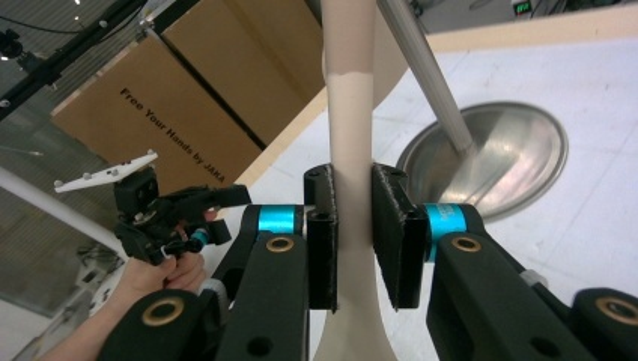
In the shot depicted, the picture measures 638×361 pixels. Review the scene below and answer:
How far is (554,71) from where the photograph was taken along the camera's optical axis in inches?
12.12

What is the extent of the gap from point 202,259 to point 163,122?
1603 mm

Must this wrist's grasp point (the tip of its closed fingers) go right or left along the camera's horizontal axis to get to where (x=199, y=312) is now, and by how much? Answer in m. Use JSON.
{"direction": "left", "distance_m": 0.029}

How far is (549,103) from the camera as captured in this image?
0.940ft

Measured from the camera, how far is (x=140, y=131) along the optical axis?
1720 millimetres

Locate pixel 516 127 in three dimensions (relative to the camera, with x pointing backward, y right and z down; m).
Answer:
(-0.282, 0.171, -0.046)

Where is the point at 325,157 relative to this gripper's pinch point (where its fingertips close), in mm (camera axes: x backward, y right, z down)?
(-335, -1, -37)

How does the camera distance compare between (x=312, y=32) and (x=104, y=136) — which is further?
(x=312, y=32)

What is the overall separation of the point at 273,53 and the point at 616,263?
1964 mm

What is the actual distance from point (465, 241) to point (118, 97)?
1936 millimetres

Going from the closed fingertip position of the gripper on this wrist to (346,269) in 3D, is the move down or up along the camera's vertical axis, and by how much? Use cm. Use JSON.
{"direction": "down", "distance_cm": 2.0}

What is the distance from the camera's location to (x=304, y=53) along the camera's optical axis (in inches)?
79.31

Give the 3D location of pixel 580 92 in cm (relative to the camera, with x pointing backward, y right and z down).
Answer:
(-27.6, 22.2, -7.4)

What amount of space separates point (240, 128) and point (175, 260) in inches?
67.17

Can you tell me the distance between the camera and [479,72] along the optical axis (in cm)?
37.2

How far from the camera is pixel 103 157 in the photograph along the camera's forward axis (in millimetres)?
1669

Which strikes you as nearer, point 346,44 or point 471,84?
point 346,44

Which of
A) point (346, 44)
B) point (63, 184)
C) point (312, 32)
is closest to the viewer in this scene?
point (346, 44)

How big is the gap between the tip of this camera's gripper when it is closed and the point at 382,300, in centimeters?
17.5

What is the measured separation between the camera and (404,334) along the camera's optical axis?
228 millimetres

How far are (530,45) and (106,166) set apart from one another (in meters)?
2.798

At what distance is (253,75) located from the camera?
191.1cm

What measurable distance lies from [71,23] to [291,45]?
152.5 centimetres

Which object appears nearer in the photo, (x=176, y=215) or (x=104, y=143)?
(x=176, y=215)

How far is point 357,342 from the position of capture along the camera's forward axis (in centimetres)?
9.7

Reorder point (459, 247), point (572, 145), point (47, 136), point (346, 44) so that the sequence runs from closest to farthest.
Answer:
1. point (459, 247)
2. point (346, 44)
3. point (572, 145)
4. point (47, 136)

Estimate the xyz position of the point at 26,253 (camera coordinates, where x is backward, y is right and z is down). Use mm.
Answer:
(-2266, -2050, 516)
